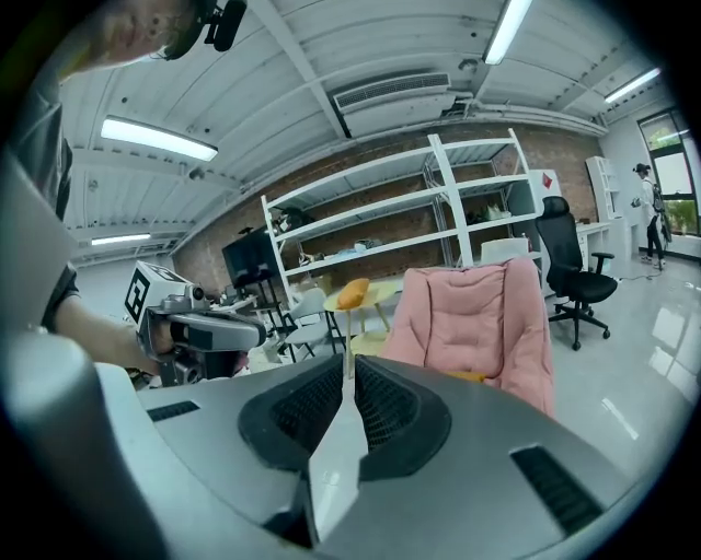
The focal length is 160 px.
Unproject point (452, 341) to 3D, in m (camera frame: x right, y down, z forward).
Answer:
(0.491, 0.306, 0.695)

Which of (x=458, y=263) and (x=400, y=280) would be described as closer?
(x=458, y=263)

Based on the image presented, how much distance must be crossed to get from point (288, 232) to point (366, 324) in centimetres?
141.6

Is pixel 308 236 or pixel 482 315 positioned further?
pixel 308 236

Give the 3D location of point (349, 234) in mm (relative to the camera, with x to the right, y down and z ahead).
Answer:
(-10, -617, 2295)

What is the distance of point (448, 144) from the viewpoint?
123.7 centimetres

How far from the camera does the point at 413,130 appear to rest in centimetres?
178.8

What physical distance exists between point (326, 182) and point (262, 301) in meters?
2.180

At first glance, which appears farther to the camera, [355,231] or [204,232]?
[204,232]

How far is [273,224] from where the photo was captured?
1.856m

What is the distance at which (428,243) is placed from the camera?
2.089 m

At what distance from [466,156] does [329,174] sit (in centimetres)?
186.9

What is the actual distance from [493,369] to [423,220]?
6.407 ft

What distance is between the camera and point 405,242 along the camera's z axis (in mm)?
1543

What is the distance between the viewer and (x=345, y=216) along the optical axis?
5.307 ft

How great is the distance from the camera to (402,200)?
57.47 inches

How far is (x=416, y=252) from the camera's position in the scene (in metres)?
2.151

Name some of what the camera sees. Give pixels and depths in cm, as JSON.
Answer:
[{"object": "cushion", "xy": [480, 376], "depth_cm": 49.8}]
